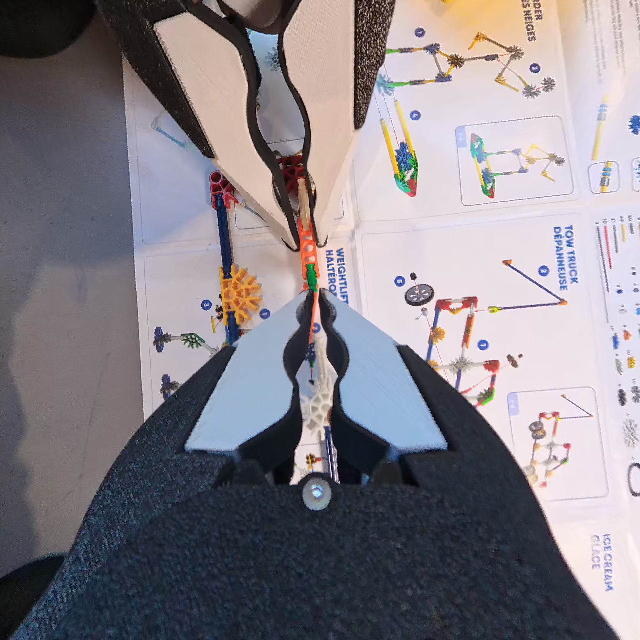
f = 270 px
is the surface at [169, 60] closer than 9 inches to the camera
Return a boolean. true
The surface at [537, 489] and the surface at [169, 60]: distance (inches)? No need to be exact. 11
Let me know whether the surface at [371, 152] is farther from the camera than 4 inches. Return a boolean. true
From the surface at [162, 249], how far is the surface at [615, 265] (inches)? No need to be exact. 11
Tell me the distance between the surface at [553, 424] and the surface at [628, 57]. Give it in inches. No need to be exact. 9
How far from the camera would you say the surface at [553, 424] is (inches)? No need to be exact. 6
